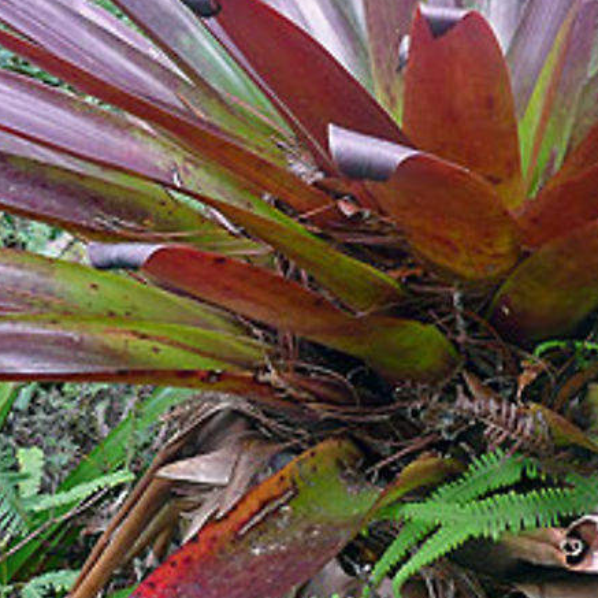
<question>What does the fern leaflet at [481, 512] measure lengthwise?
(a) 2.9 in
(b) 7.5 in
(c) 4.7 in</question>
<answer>(b) 7.5 in</answer>
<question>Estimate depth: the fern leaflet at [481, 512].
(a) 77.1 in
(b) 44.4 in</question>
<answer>(b) 44.4 in</answer>
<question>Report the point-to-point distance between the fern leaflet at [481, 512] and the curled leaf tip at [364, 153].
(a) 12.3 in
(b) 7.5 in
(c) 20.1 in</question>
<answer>(a) 12.3 in</answer>
